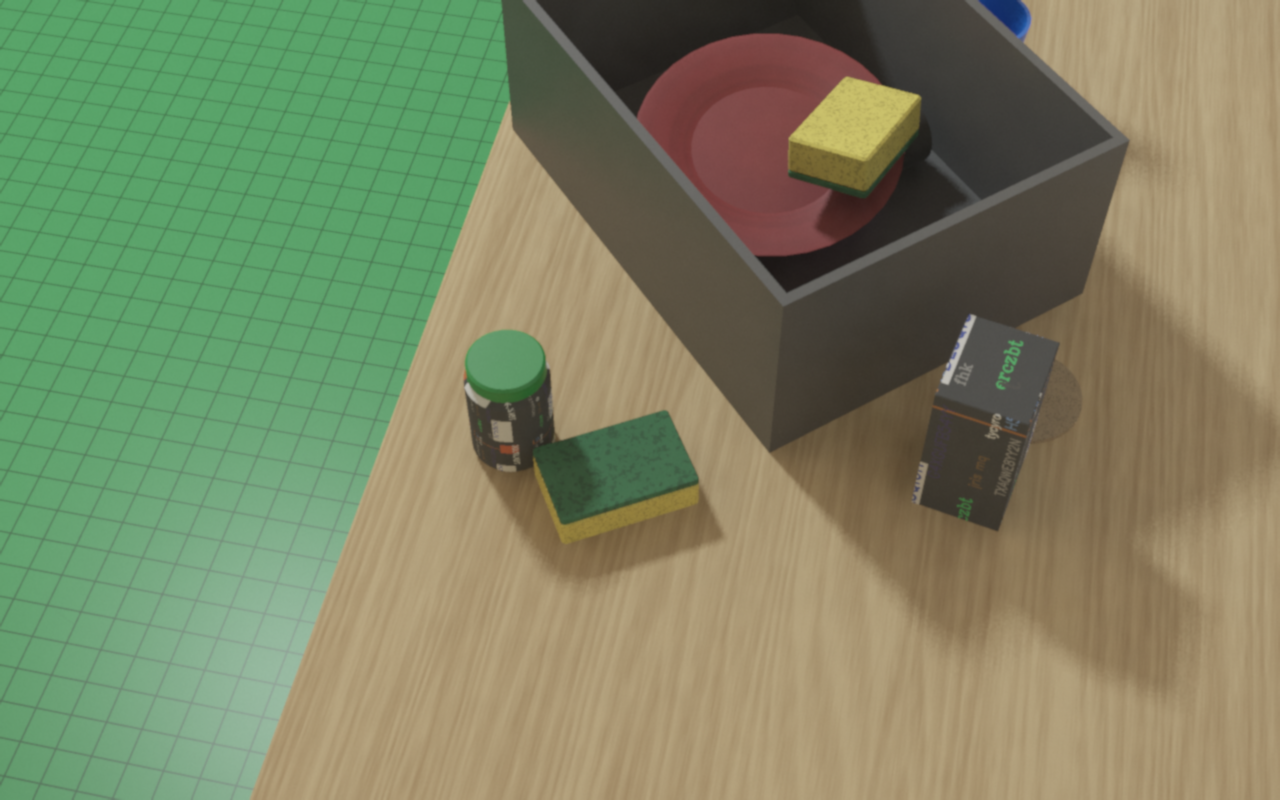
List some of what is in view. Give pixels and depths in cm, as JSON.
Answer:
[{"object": "sponge", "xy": [615, 476], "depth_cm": 124.0}, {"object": "plate", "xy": [747, 132], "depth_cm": 139.2}]

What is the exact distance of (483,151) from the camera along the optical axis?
2681 millimetres

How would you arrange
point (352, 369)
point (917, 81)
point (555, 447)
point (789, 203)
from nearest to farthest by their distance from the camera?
point (555, 447) < point (789, 203) < point (917, 81) < point (352, 369)

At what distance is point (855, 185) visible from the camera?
130.1 cm

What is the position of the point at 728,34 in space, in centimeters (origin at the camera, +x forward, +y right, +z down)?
(154.7, 7.9, -32.6)

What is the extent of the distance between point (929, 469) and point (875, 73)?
43.4cm

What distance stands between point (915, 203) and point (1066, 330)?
17.1 cm

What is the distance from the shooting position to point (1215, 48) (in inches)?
61.19

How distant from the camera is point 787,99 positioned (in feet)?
4.614

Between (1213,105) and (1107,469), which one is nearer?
(1107,469)

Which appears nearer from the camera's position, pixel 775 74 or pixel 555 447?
pixel 555 447

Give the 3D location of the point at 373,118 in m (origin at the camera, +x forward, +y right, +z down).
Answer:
(2.726, -0.419, -0.443)

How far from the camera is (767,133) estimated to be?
1.391m

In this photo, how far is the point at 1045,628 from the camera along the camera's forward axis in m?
1.200

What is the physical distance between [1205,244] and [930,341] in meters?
0.280

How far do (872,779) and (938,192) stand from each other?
53.3 centimetres

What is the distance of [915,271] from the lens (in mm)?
1215

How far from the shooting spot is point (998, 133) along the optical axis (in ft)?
4.513
